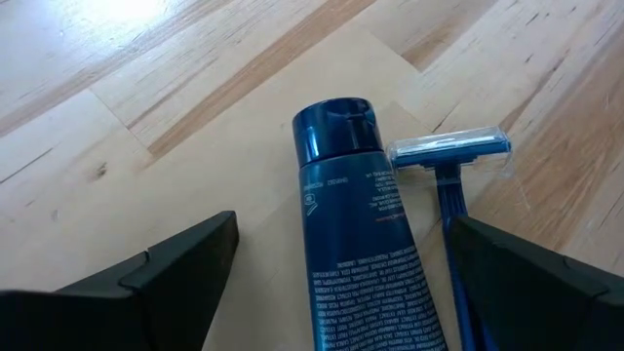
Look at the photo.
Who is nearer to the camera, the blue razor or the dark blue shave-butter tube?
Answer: dark blue shave-butter tube
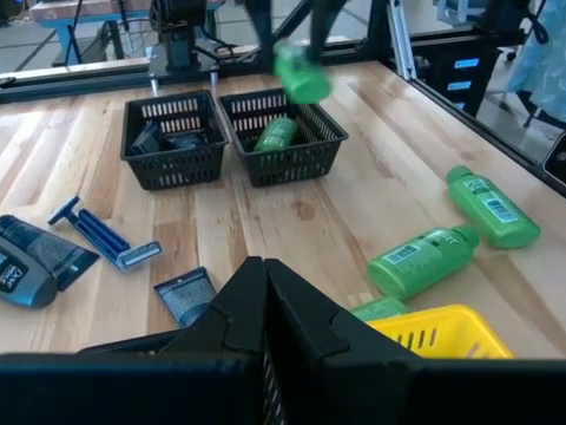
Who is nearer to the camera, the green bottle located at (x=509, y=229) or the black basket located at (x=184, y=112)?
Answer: green bottle
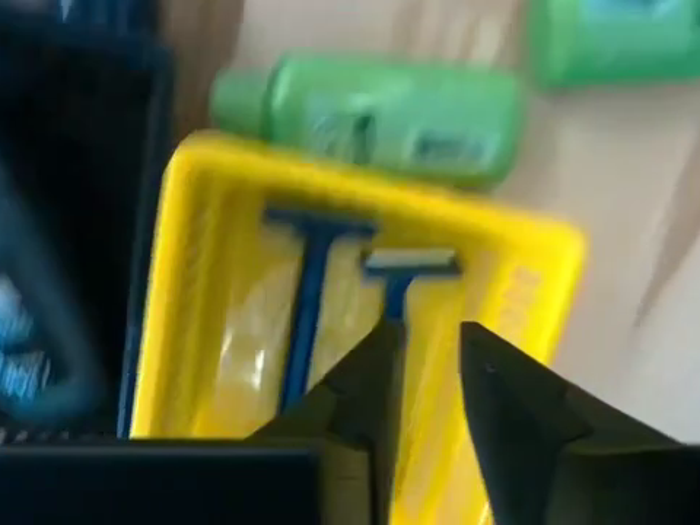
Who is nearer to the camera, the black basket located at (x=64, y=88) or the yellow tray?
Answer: black basket
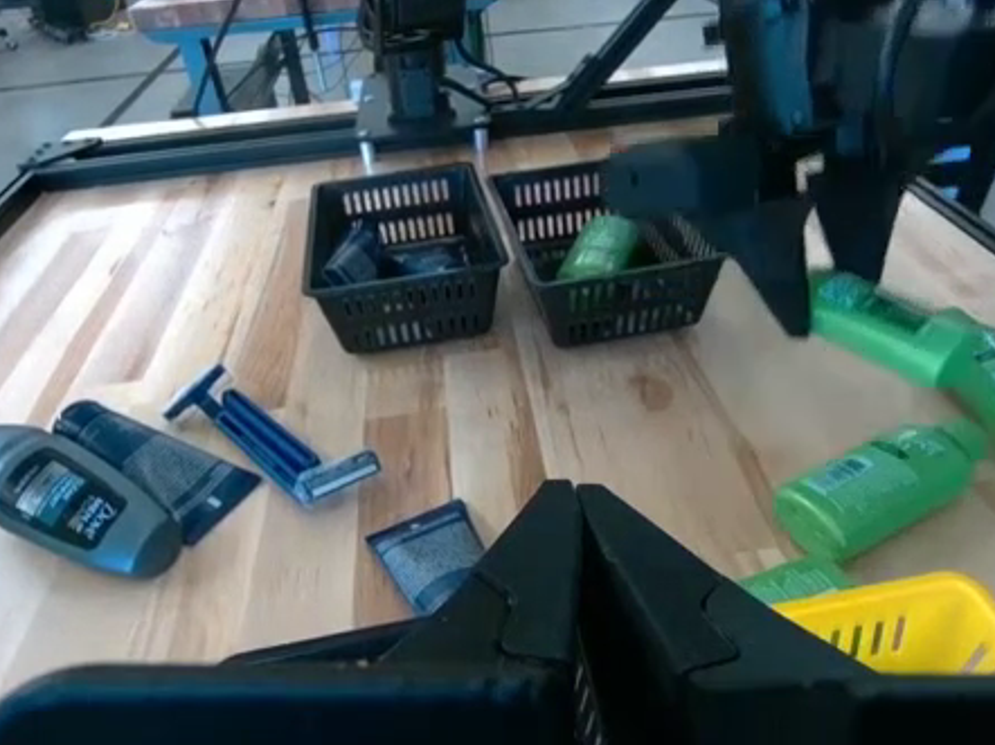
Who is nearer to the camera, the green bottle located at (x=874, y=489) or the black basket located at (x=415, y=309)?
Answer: green bottle
